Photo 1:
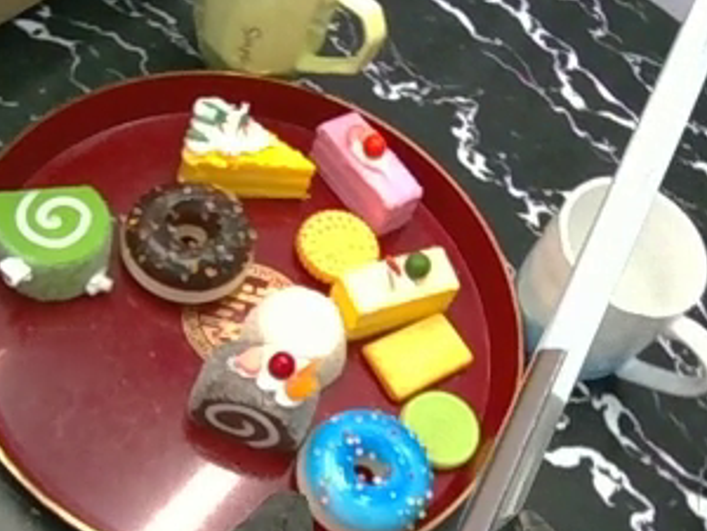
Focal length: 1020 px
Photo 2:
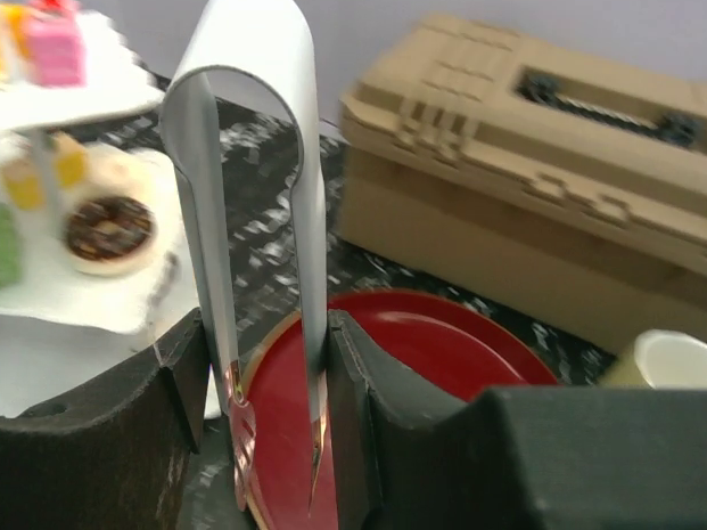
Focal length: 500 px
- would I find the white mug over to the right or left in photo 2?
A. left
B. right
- B
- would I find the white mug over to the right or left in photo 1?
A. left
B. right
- B
